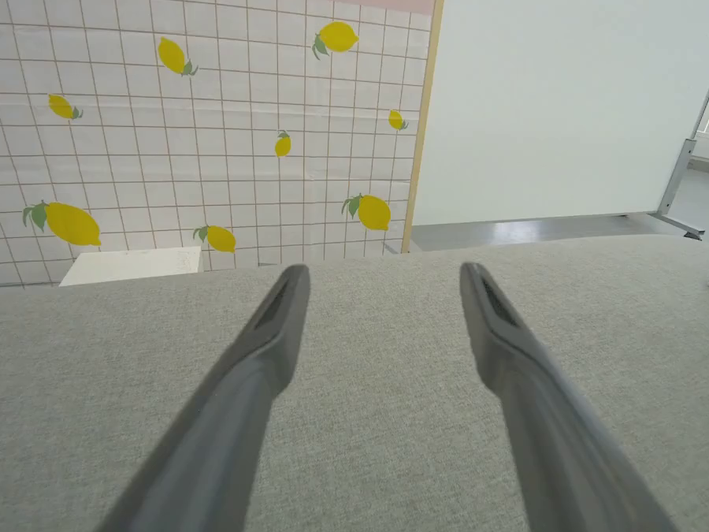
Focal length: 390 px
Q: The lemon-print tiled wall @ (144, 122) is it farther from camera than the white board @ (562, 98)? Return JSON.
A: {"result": false}
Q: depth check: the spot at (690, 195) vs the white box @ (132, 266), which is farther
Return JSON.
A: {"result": "spot at (690, 195)"}
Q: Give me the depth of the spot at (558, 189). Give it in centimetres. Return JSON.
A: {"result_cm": 123.8}
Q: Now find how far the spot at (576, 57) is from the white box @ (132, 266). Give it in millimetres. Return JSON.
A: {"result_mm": 1231}
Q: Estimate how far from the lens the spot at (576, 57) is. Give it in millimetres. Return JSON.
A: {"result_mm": 1014}
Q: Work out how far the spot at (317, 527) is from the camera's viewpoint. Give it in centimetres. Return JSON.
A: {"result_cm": 15.6}
